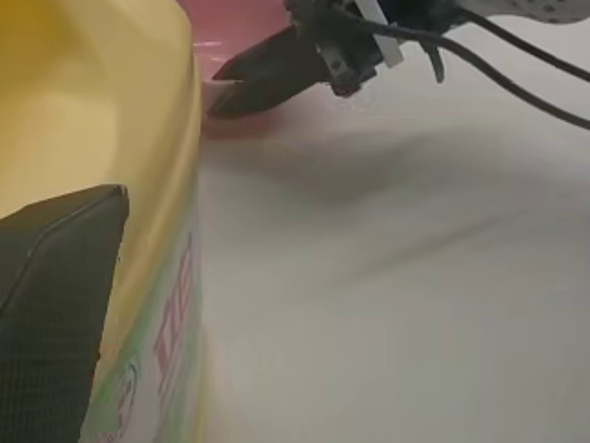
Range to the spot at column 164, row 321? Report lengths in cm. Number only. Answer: 17.3
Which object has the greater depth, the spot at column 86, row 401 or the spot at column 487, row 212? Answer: spot at column 487, row 212
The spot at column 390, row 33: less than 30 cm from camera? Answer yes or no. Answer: no
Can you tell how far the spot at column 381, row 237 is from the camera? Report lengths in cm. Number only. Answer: 38.7
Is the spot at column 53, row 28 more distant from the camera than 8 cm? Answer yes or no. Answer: yes
